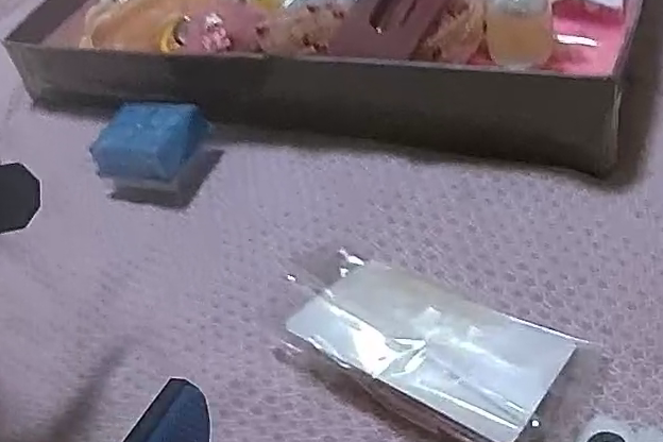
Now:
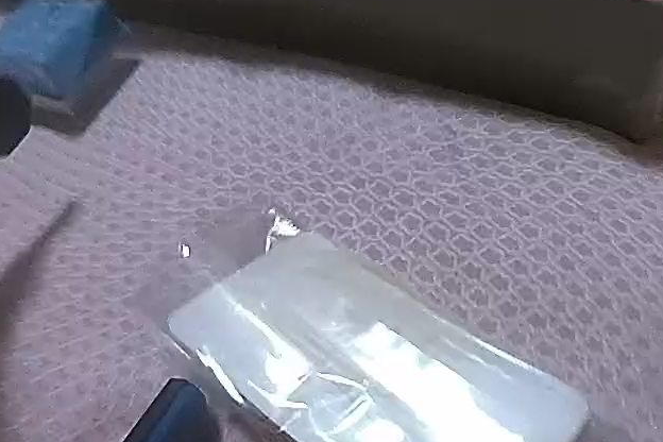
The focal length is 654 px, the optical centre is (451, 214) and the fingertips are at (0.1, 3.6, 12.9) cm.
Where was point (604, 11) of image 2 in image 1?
[563, 88]
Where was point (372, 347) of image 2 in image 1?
[427, 321]
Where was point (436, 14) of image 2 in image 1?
[445, 102]
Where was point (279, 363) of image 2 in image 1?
[365, 339]
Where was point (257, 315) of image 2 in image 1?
[348, 312]
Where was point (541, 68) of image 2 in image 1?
[524, 133]
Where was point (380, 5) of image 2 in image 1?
[408, 99]
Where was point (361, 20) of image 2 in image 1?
[395, 110]
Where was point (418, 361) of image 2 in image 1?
[459, 327]
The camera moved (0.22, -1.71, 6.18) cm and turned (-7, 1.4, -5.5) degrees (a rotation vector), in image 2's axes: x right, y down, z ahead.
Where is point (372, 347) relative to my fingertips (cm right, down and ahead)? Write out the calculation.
Match in image 1: (427, 321)
Lens distortion: small
Without the rotation = (427, 321) rotated by (7, -1.4, 5.5) degrees = (405, 237)
Shift in y = 237 - 347 = -110 px
Pixels from centre = 237 - 214 = 23 px
Depth = (focal length * move down - pixels from centre * move ahead) / shift = (654 * (-1.71) - 23 * 6.18) / (-110) = (-1118.34 - 142.14) / (-110) = -1260.48 / (-110) = 11.5 cm
Right of the camera = (x - centre x) * depth / focal length = (372 - 451) * 11.5 / 654 = -1.4 cm
Down from the camera = (y - centre y) * depth / focal length = (347 - 214) * 11.5 / 654 = 2.3 cm
From the fingertips = (right, down, depth) - fingertips = (-1.4, 2.3, 11.5) - (0.1, 3.6, 12.9) = (-1.5, -1.3, -1.4) cm
Would closing now pinch that exact spot? maybe
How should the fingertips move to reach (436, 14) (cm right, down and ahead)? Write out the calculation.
Match in image 1: (445, 102)
Lens distortion: small
Without the rotation = (445, 102) rotated by (7, -1.4, 5.5) degrees = (444, 17)
Shift in x = 444 - 436 = 8 px, too small to triangulate
Depth by eye ~ 14.4 cm
Right of the camera ~ -0.4 cm
Down from the camera ~ -4.6 cm
From the fingertips = (right, down, depth) - fingertips = (-0.4, -4.6, 14.4) - (0.1, 3.6, 12.9) = (-0.5, -8.2, 1.5) cm
Would closing now pinch that exact spot? no
